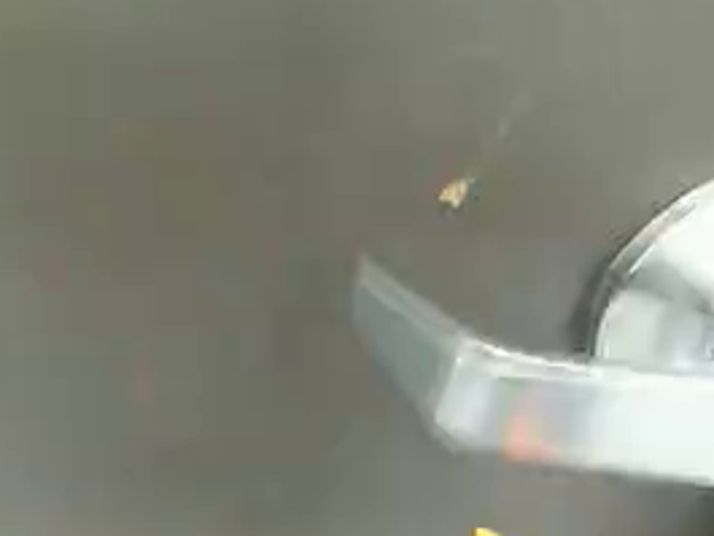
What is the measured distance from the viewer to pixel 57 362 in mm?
195

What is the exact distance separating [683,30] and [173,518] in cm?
21.3

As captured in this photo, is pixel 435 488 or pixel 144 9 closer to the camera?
pixel 144 9

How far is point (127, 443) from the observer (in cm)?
21.2

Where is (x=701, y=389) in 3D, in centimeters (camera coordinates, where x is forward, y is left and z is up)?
(15.3, -7.2, -2.7)

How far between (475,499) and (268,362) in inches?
3.92

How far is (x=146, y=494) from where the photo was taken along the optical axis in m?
0.22

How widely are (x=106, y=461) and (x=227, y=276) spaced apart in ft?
0.28

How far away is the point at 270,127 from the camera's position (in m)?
0.18

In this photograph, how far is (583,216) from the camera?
205 millimetres

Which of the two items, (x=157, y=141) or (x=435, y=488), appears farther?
(x=435, y=488)

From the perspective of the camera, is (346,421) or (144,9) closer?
(144,9)

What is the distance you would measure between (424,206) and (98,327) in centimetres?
10.4

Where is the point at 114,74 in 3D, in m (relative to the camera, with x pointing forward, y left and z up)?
(0.169, 0.063, 0.050)

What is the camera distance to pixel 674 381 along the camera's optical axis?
15.2cm

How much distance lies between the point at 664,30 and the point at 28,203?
6.65 inches

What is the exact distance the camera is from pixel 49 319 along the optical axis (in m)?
0.19

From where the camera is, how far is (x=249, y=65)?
17.4 centimetres

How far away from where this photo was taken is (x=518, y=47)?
184 mm

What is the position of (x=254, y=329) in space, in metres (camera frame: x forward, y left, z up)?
(0.202, 0.033, -0.019)

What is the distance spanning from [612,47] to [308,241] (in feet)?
0.29
